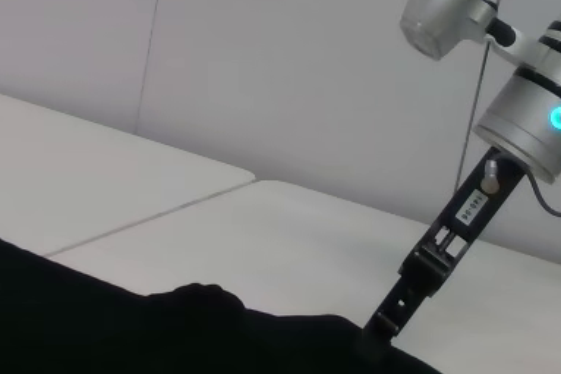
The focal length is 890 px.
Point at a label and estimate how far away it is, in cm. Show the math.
Pixel: (476, 200)
Edge pixels: (462, 220), (483, 192)
Size in the image = sqrt((483 - 462)^2 + (220 - 192)^2) = 35 px
True size ≈ 1.9 cm
Depth = focal length * true size / size in the image = 890 * 1.9 / 35 = 48.3 cm
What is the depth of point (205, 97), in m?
0.97
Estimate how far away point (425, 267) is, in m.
0.49
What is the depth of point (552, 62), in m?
0.49
